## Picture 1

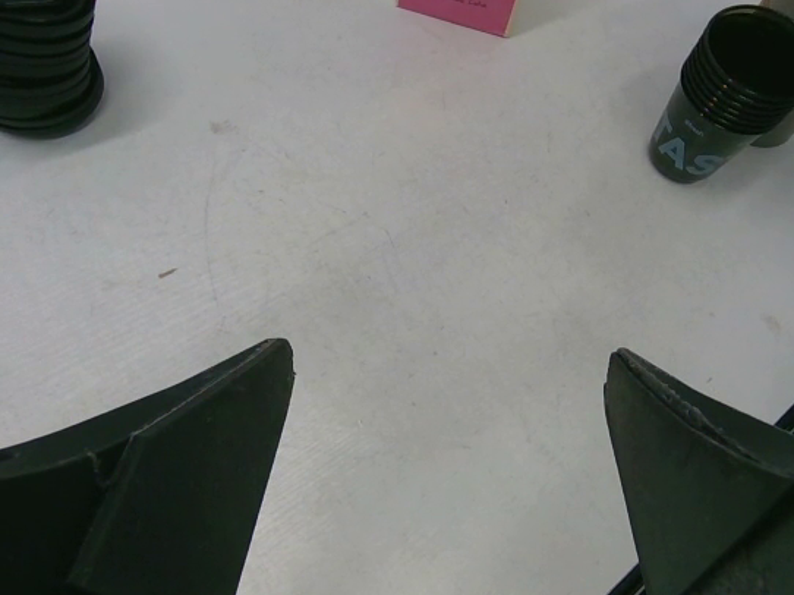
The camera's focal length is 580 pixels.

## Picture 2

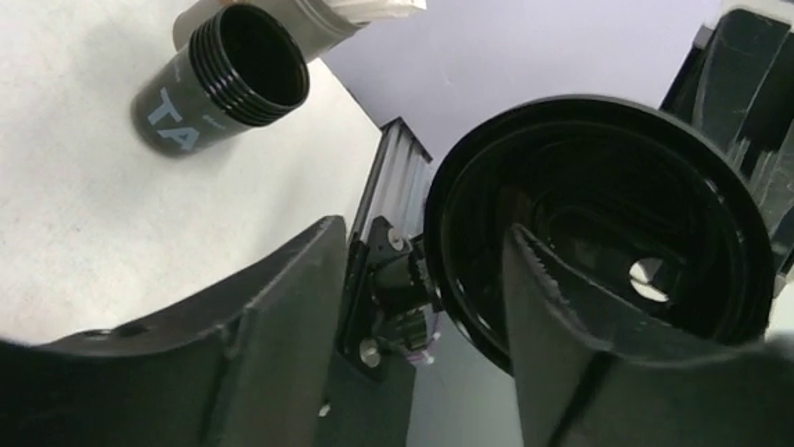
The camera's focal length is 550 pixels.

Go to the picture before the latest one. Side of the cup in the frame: right.
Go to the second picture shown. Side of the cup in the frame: left.
